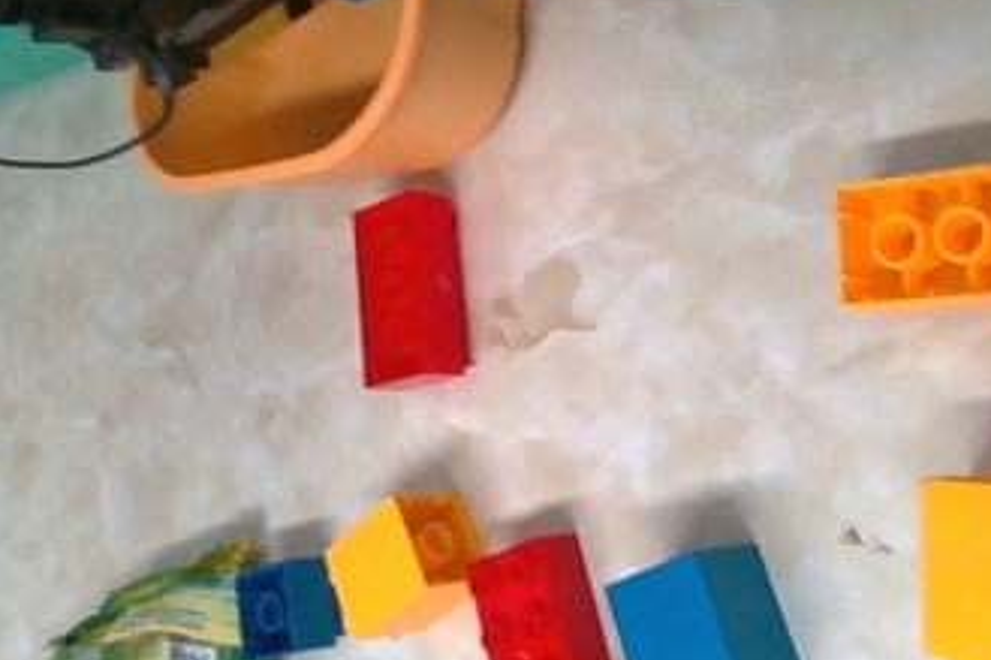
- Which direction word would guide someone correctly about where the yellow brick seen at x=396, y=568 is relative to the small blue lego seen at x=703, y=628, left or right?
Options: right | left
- left
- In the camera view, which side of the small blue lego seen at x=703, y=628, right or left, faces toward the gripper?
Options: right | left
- left
